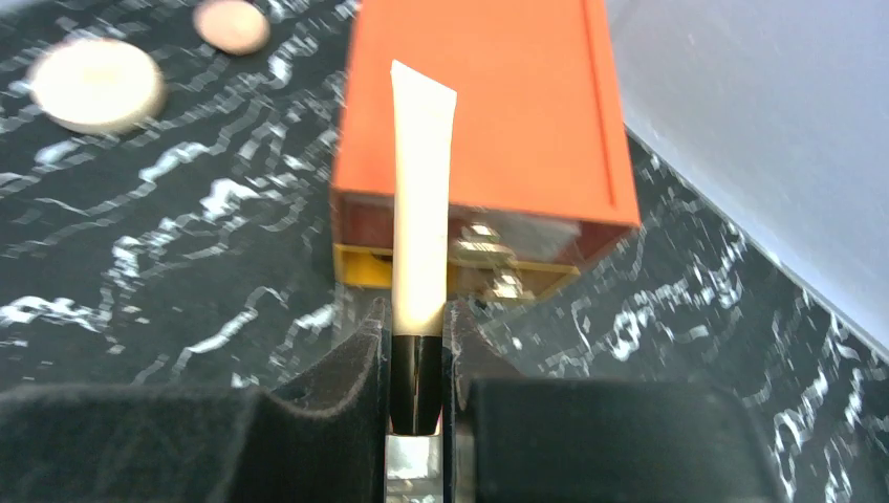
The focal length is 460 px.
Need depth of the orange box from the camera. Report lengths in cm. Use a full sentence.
The depth of the orange box is 27.8 cm.

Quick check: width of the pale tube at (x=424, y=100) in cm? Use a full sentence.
To fit around the pale tube at (x=424, y=100), the fingers should spread 1.8 cm.

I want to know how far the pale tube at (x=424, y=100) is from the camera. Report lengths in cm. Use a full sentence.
From where the picture was taken, the pale tube at (x=424, y=100) is about 16.5 cm away.

